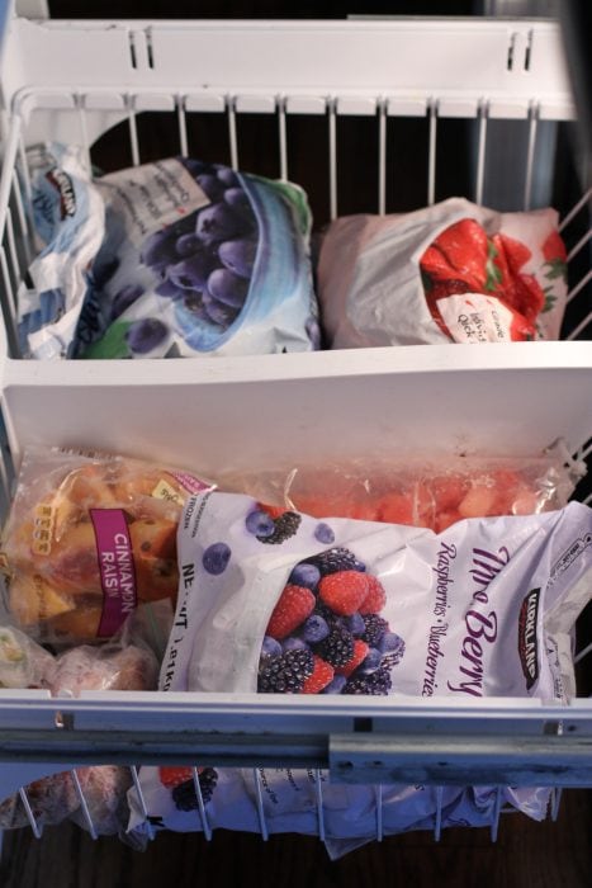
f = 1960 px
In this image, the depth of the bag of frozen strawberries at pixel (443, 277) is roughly 73.7 in.
